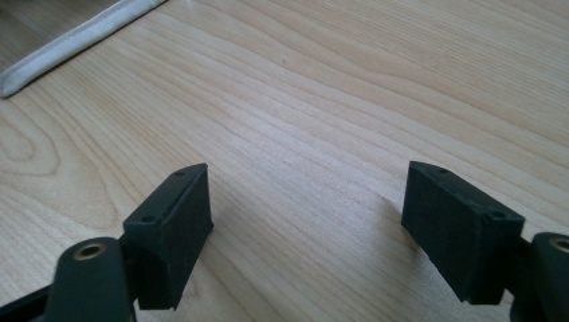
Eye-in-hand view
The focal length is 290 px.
Next: depth of the point at 435,153 minus depth of the point at 258,277. (Unit: mm) Return JSON. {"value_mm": 25}
How far off is the point at 243,51 from whoever took this picture? (Unit: mm) Return JSON. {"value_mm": 152}
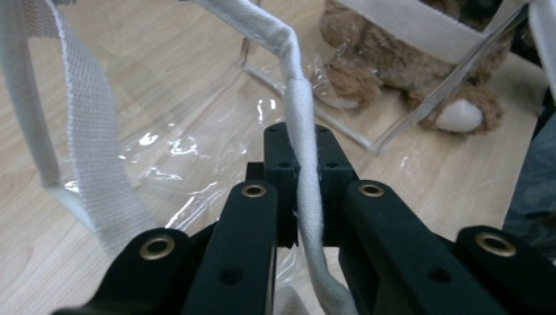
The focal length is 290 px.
Next: depth of the point at 338,137 minus depth of the point at 220,292. (Unit: mm) Return JSON. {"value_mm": 294}
How far off is the point at 371,146 from whoever took this picture? (Unit: mm) Return JSON. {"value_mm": 341}
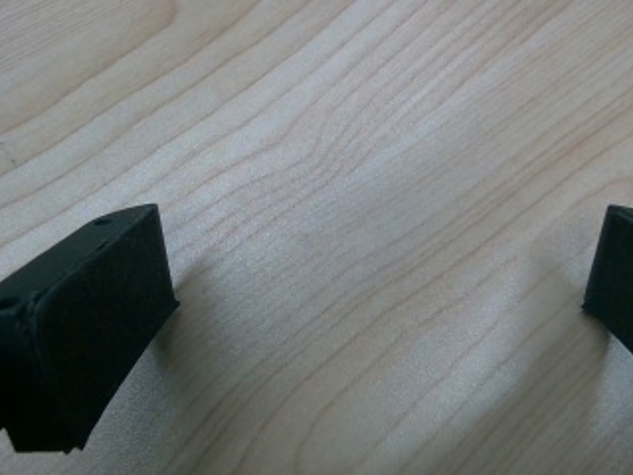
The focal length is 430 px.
How far off is the point at 283,105 from whoever took this picture? (Unit: mm) Return JSON. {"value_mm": 123}
